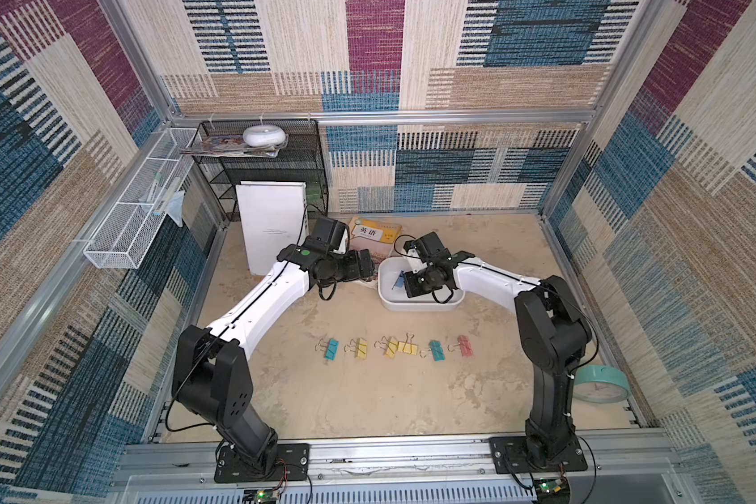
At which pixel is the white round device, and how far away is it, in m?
(262, 135), 0.879 m
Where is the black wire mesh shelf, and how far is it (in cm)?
(300, 160), 110.0 cm
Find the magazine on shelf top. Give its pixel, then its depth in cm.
(234, 145), 92.0 cm
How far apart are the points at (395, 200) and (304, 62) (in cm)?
54.4
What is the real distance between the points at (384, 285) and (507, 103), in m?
0.630
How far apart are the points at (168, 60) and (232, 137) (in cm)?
22.2
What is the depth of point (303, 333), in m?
0.946
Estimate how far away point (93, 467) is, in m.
0.683
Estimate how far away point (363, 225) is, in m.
1.185
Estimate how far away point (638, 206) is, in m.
0.842
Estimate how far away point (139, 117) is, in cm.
84.8
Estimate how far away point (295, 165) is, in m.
1.106
